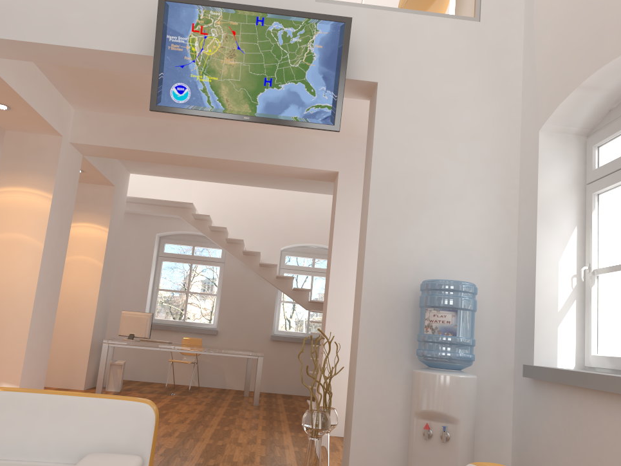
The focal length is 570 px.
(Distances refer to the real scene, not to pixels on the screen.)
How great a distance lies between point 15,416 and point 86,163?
17.5 feet

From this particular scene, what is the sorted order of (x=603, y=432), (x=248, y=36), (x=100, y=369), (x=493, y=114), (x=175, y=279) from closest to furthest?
(x=603, y=432)
(x=248, y=36)
(x=493, y=114)
(x=100, y=369)
(x=175, y=279)

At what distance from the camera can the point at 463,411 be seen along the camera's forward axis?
11.6ft

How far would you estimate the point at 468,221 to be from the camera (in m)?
4.21

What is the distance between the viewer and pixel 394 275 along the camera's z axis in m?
4.10

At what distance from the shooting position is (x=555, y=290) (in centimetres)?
386

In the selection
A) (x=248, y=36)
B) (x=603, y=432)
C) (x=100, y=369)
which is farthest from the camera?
(x=100, y=369)

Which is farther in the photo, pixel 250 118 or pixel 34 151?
pixel 34 151

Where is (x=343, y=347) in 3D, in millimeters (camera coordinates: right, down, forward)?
(376, 1290, 6408)

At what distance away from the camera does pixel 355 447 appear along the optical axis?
12.7ft

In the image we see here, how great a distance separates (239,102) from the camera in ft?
13.6

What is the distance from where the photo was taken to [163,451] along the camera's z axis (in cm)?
471

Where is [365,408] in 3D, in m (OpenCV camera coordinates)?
(0.38, 1.21, 3.93)

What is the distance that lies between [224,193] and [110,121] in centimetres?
408

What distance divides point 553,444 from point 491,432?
0.61 meters

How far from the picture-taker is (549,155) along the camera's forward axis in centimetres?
402

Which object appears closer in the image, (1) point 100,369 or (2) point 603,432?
(2) point 603,432

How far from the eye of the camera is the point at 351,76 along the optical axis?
4.34m

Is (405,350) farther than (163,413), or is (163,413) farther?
(163,413)

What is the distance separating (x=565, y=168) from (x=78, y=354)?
691cm

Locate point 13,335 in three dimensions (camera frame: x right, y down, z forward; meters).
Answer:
(-3.13, 1.08, 5.98)

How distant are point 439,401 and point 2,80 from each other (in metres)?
4.45

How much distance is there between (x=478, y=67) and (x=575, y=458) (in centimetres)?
283
